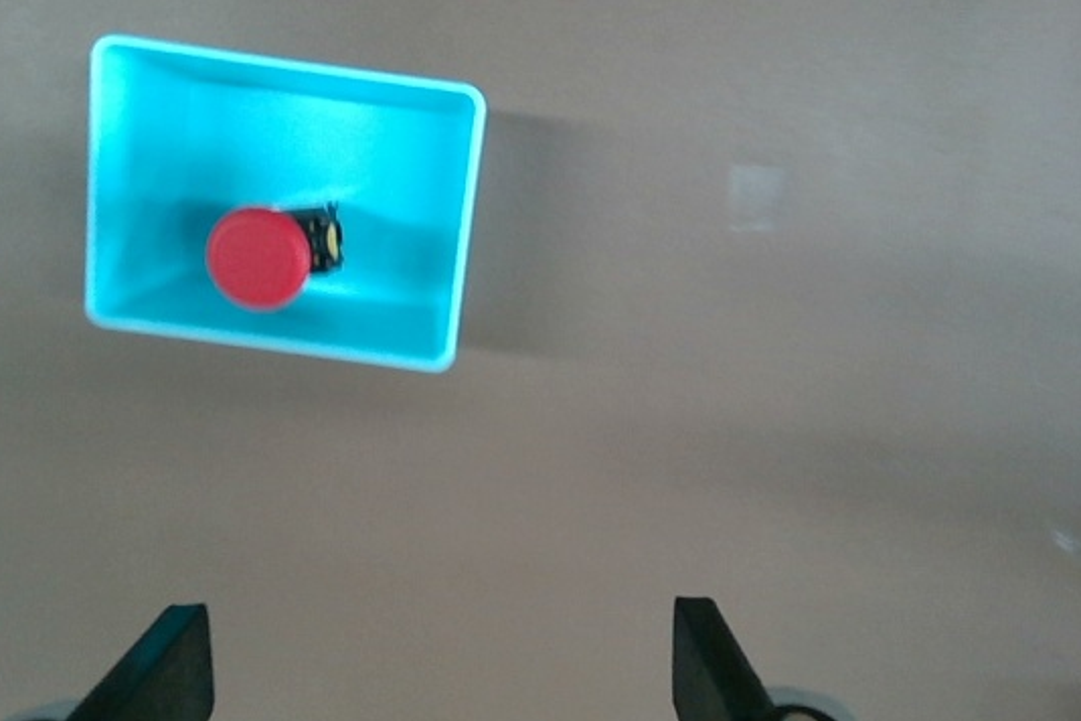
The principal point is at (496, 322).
How is the red button positioned relative to the camera? Give its x, y, z in m, where the axes are x right, y down, z forward.
(-0.087, -0.027, 0.288)

